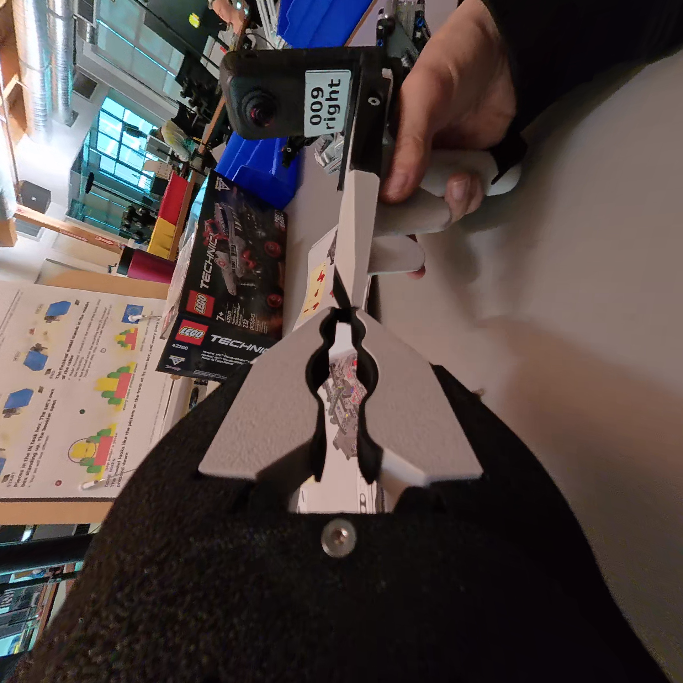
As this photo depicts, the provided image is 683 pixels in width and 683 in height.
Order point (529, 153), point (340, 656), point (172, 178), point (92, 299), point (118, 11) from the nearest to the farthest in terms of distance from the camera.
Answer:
point (340, 656), point (529, 153), point (92, 299), point (172, 178), point (118, 11)

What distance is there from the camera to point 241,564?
47 mm

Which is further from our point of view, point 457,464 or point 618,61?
point 618,61

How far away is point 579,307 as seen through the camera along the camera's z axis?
0.16m

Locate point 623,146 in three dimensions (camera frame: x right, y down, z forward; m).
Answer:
(0.160, -0.110, 0.162)

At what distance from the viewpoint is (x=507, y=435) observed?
0.240ft

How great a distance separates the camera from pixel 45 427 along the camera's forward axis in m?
0.37

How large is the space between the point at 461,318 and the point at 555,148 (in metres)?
0.13

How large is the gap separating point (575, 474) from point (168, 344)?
39.9cm

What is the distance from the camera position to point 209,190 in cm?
43.0

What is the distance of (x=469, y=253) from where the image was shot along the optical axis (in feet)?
0.72

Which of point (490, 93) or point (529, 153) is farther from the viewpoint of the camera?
point (529, 153)

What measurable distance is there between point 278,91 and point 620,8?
7.17 inches

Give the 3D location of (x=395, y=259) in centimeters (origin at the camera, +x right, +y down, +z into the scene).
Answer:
(3.5, -5.3, 18.5)

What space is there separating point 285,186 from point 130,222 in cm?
229.4

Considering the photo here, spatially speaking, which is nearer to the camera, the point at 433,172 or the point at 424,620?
the point at 424,620

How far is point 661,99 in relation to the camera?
0.507 feet

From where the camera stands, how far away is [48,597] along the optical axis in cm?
280.3

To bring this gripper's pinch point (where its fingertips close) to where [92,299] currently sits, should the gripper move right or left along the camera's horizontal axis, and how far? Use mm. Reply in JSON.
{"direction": "left", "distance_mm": 381}

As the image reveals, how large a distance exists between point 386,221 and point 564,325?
0.12 m

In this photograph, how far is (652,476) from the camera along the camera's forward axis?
124 millimetres

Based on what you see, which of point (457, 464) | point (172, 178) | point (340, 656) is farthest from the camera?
point (172, 178)

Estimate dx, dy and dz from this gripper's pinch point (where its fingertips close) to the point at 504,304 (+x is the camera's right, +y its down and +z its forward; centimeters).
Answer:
(10.9, -1.0, 3.9)

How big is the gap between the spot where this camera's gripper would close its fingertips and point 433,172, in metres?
0.11

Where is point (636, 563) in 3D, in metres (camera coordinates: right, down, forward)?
(0.126, 0.095, 0.122)

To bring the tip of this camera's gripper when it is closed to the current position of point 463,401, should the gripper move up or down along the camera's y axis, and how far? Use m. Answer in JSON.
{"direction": "down", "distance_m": 0.032}

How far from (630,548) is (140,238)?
2.82 m
